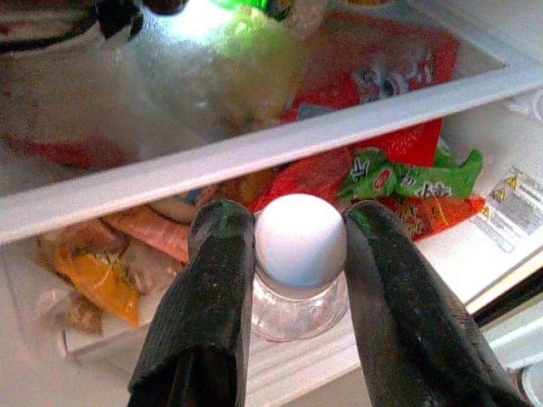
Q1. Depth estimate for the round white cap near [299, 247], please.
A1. 9.3 cm

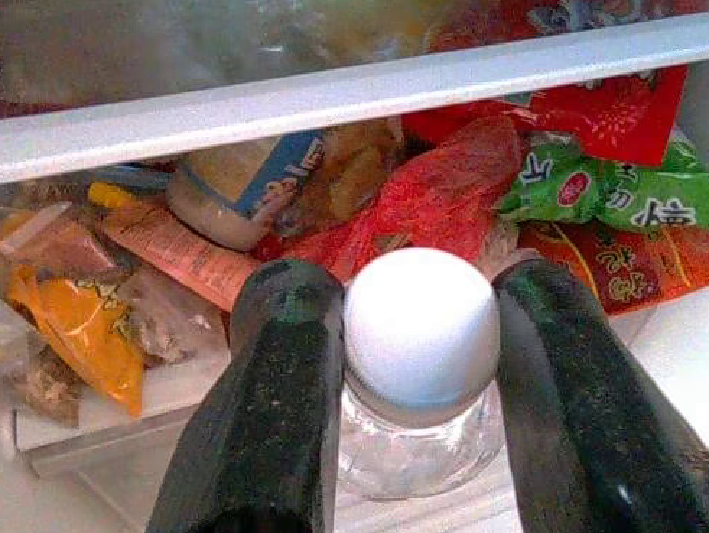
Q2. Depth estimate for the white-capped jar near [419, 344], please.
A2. 9.1 cm

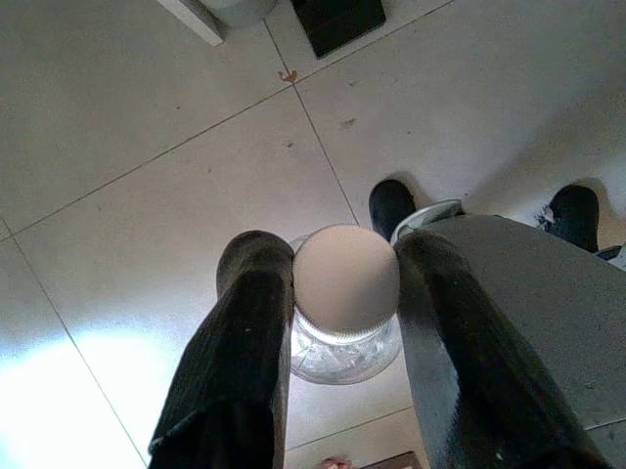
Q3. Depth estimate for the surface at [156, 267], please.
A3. 69.9 cm

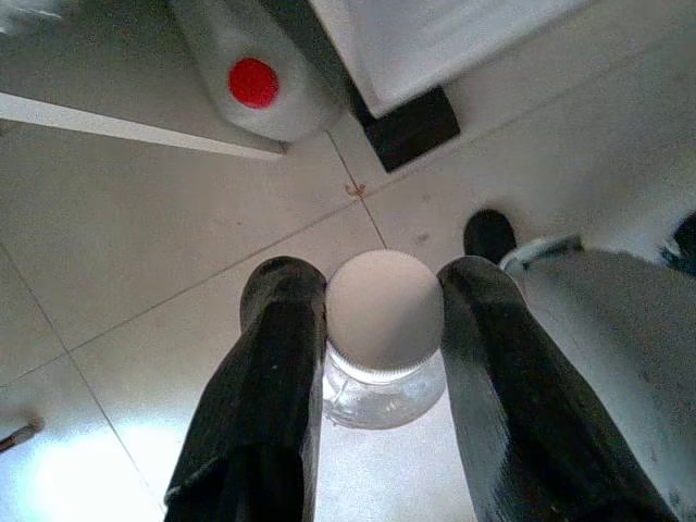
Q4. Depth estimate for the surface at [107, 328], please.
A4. 81.0 cm

